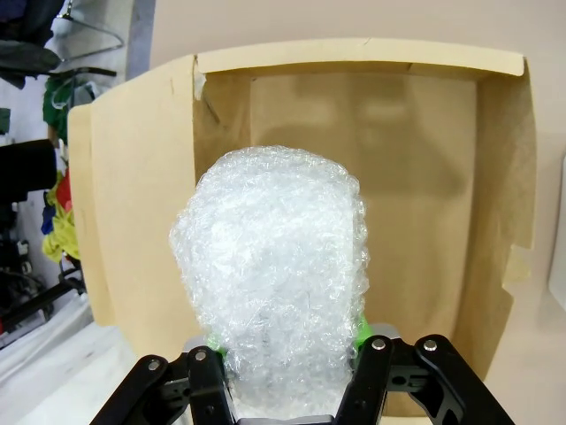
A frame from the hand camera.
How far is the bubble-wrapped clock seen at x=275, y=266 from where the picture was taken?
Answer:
The camera is 0.098 m from the bubble-wrapped clock seen at x=275, y=266.
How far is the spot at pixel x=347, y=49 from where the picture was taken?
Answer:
The camera is 0.143 m from the spot at pixel x=347, y=49.
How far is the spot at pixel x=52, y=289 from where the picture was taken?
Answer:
The camera is 1.328 m from the spot at pixel x=52, y=289.
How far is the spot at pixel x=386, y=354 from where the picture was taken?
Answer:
The camera is 0.095 m from the spot at pixel x=386, y=354.
